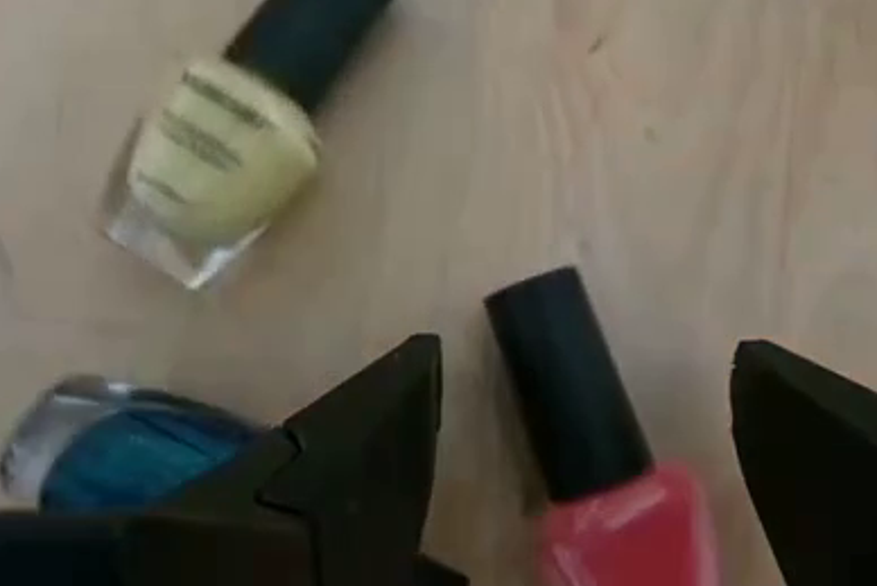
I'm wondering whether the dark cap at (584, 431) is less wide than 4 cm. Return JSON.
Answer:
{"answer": true}
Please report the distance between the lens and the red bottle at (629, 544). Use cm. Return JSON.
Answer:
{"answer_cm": 10}
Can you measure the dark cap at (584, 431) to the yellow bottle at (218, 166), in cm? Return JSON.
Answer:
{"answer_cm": 7}
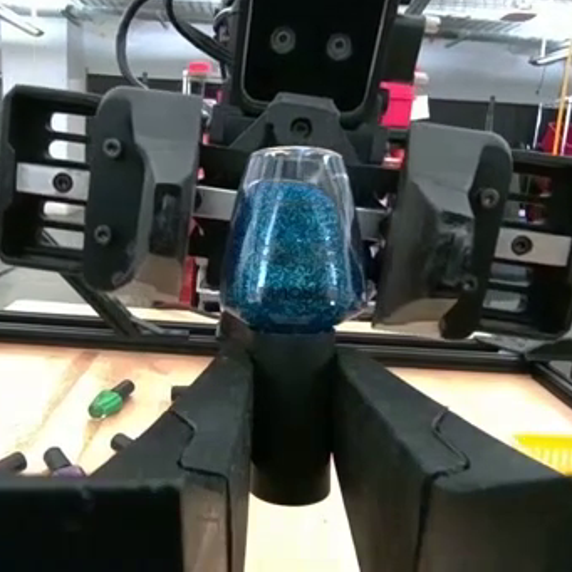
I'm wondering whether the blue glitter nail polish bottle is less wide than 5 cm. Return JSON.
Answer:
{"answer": true}
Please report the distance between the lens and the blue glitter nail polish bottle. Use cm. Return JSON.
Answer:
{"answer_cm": 9}
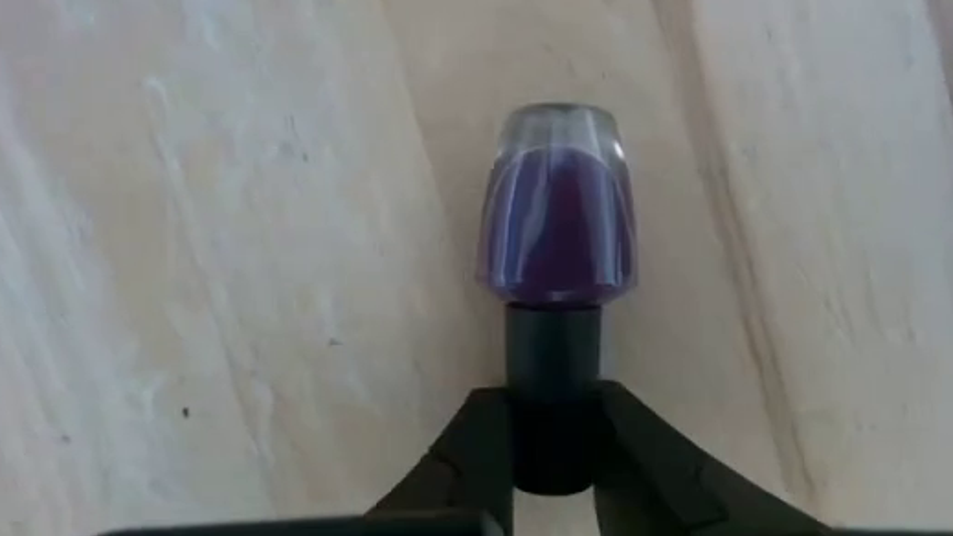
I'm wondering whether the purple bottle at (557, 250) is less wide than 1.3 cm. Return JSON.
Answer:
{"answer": false}
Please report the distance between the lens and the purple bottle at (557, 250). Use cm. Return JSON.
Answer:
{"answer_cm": 10}
